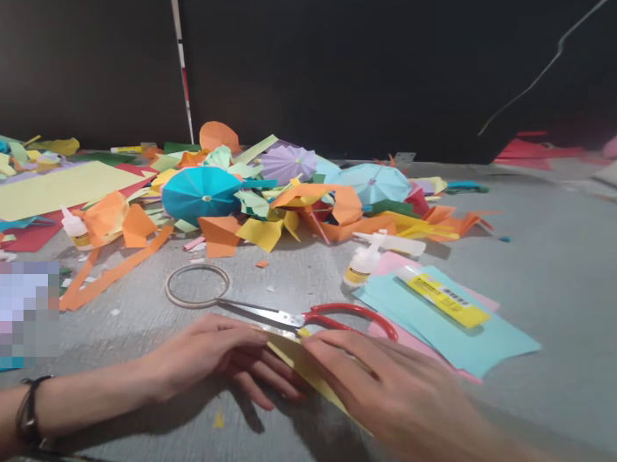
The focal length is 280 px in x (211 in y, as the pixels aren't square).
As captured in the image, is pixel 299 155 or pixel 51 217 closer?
pixel 51 217

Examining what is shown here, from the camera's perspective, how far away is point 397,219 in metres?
0.521

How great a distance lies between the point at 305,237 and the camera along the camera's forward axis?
49.3 centimetres

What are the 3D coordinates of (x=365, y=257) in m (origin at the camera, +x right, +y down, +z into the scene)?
(0.064, 0.042, 0.378)

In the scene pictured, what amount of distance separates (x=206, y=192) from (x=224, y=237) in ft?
0.328

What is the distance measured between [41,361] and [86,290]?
11.1 centimetres

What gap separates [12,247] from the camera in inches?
13.45

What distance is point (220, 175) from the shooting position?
44.5cm

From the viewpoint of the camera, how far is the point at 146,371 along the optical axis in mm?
195

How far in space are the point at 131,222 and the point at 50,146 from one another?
1.975ft

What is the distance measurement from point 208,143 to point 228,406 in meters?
0.680

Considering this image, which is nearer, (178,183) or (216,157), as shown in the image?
(178,183)

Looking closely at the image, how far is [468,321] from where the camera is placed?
0.392 meters

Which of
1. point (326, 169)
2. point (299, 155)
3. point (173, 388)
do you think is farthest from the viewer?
point (326, 169)

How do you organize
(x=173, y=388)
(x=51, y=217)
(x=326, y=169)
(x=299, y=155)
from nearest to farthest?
(x=173, y=388)
(x=51, y=217)
(x=299, y=155)
(x=326, y=169)

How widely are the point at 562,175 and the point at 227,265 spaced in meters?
0.917

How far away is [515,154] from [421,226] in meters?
0.681

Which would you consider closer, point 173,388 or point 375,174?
point 173,388

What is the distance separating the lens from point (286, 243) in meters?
0.471

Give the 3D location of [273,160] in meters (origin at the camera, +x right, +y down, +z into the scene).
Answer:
(-0.070, -0.188, 0.563)

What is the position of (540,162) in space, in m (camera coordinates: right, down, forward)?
(0.597, -0.250, 0.978)

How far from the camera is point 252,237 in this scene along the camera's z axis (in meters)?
0.439

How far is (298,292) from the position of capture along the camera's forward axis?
1.259ft
